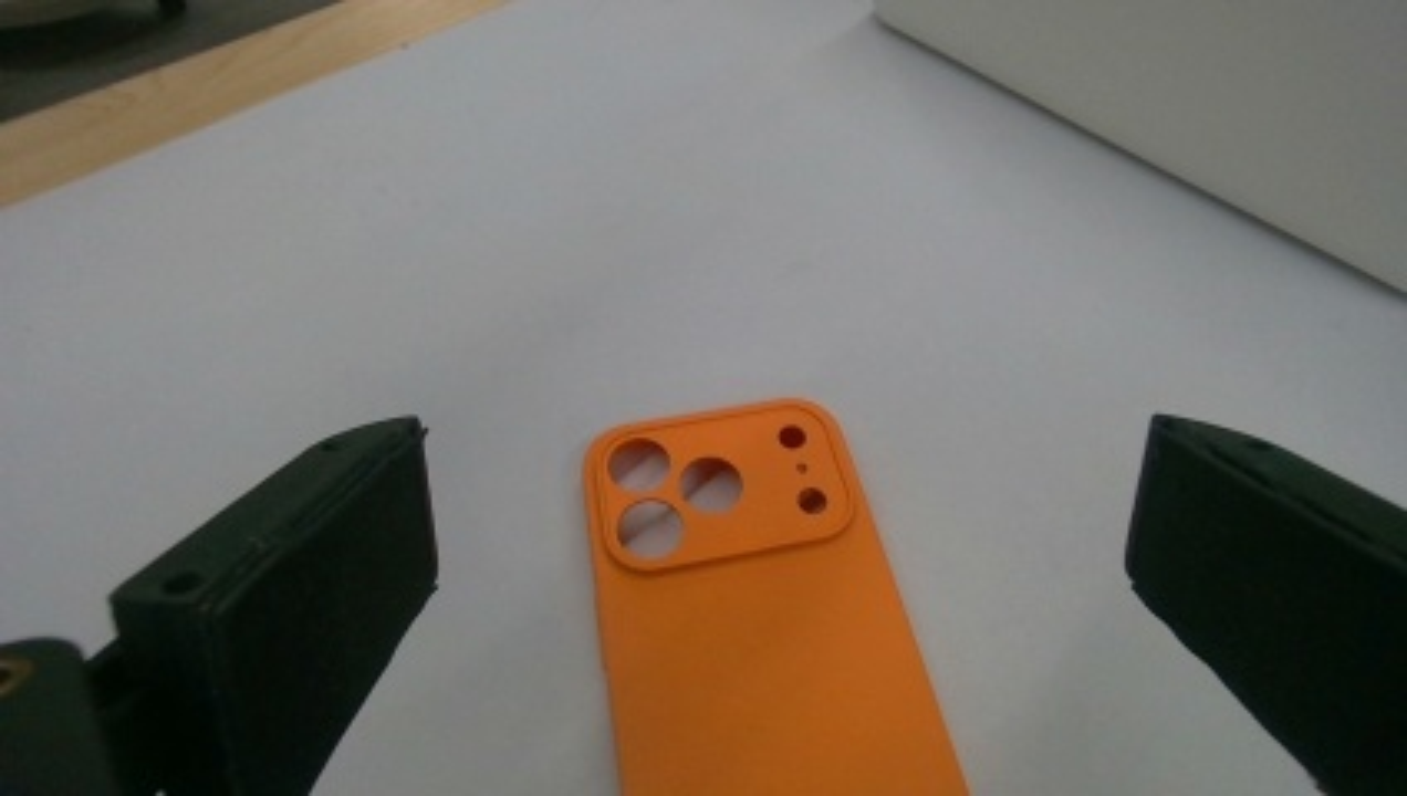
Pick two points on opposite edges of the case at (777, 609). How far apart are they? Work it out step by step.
Physical span: about 7.4 cm
Endpoints: (602, 632), (898, 594)
Apparent span = sqrt((898 - 602)^2 + (632 - 594)^2) = 298 px
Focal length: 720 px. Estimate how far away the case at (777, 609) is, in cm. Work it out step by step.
Distance from the camera = focal length * physical span / apparent span = 720 * 7.4 / 298 = 17.9 cm
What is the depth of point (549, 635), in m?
0.18
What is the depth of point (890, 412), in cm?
22.4
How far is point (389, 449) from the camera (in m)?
0.08
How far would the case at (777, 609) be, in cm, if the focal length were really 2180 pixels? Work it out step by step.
Distance from the camera = focal length * physical span / apparent span = 2180 * 7.4 / 298 = 54.1 cm
